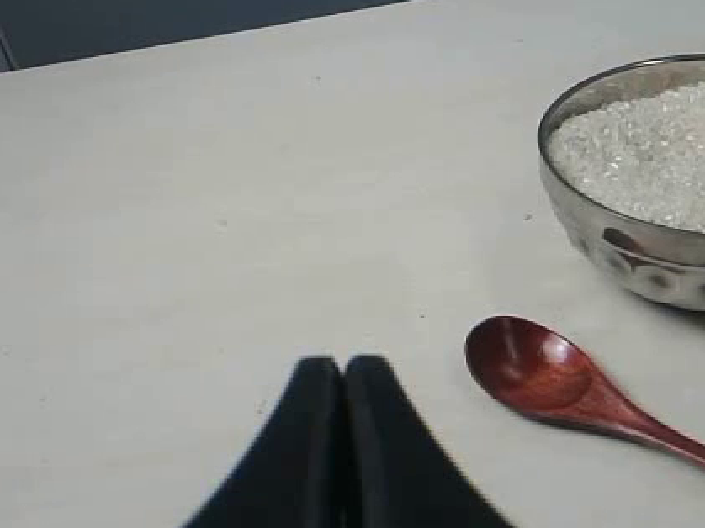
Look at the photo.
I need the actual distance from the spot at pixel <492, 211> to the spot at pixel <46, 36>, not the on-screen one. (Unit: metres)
0.754

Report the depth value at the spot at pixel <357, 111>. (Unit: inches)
20.9

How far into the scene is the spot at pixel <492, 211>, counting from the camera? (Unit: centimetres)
42.6

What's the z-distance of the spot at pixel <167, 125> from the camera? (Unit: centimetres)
55.4

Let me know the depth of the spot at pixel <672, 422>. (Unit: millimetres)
314

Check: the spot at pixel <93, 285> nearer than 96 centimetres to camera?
Yes.

